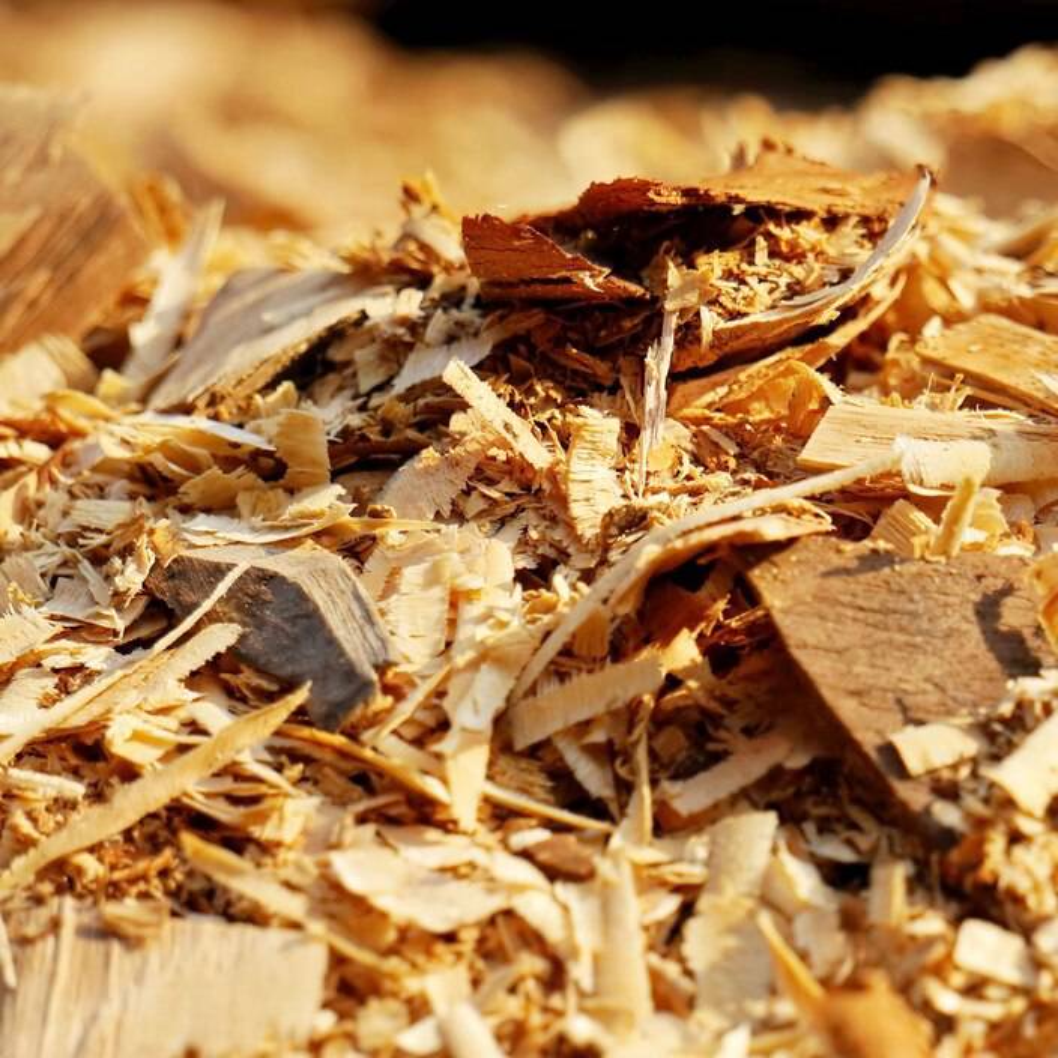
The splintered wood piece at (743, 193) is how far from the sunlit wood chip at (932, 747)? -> They're about 99mm apart.
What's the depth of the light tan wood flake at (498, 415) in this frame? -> 287mm.
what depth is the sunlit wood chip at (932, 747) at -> It's about 243mm away.
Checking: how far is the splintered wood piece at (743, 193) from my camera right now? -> Close to 304mm.
